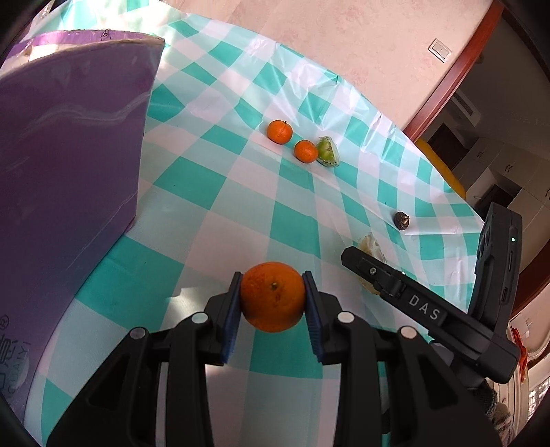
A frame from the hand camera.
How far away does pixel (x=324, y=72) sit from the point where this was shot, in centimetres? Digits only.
35.8
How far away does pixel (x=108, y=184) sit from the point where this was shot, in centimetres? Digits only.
7.6
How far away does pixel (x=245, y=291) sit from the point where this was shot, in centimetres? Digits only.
9.8
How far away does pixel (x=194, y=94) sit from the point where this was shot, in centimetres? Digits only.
25.3
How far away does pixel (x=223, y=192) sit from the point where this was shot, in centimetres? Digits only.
19.7
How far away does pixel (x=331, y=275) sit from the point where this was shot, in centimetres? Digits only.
19.7
